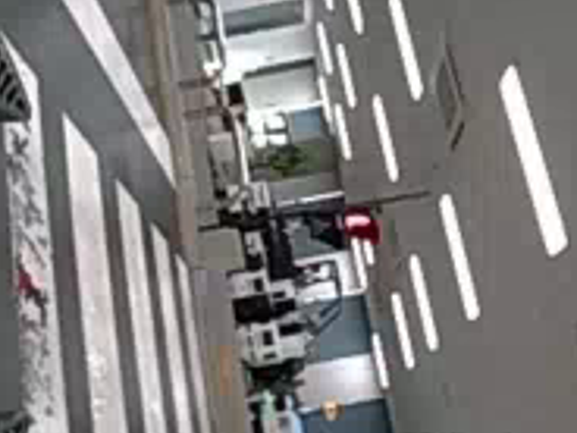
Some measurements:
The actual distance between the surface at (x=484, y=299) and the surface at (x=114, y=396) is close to 3.86 meters.
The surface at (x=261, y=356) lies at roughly 9.07 meters from the camera.
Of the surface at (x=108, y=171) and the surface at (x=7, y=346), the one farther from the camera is the surface at (x=108, y=171).
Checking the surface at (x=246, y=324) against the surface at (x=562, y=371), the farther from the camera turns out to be the surface at (x=246, y=324).
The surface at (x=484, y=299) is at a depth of 6.16 meters.
